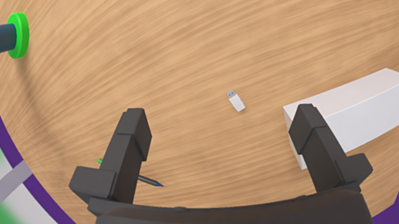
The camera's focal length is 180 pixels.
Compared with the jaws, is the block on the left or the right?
Looks like right.

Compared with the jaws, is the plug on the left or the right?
Looks like right.

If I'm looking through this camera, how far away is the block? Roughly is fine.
The depth is 14 centimetres.

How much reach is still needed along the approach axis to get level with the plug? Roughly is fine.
That'd be 9 centimetres.

